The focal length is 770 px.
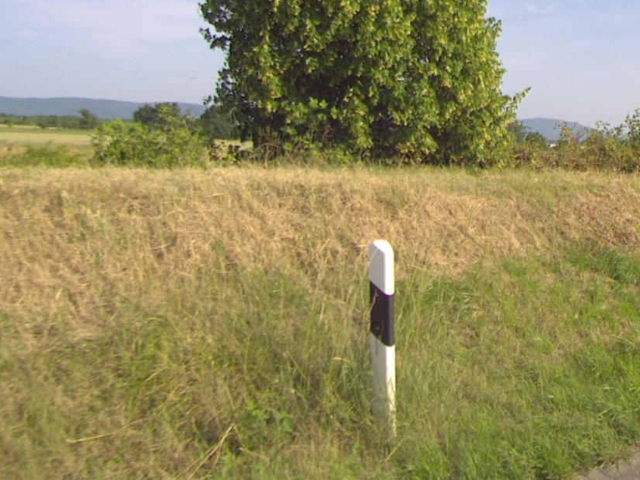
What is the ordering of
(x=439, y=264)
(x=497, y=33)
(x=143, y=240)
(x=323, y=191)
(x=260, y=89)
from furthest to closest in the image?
1. (x=497, y=33)
2. (x=260, y=89)
3. (x=323, y=191)
4. (x=439, y=264)
5. (x=143, y=240)

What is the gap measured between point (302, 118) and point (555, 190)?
280 cm

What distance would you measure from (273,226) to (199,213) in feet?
1.61

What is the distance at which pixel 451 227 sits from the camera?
599 centimetres

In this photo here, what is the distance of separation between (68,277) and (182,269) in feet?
2.02

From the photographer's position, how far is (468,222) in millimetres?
6125

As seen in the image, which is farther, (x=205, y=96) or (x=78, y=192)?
(x=205, y=96)

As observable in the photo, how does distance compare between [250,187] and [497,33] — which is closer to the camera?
[250,187]

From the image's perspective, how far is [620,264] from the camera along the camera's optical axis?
21.4 ft

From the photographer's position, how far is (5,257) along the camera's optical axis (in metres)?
4.26

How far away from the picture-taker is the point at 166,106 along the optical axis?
802 centimetres

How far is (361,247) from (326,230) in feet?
0.86

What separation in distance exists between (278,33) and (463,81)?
2373 mm

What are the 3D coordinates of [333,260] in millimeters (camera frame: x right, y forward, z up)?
(103, 5149, -125)

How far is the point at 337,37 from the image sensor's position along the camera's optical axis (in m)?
9.14

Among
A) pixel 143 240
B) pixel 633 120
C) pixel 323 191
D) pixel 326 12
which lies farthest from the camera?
pixel 633 120

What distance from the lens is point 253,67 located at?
926cm

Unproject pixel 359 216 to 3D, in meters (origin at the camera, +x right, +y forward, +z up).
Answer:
(0.30, 5.67, 0.16)

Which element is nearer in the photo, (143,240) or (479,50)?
(143,240)

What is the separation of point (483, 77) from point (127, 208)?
5.86 metres

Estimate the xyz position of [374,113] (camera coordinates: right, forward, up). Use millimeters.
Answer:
(757, 10691, 1681)

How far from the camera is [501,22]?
10512 millimetres

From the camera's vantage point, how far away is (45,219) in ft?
14.8
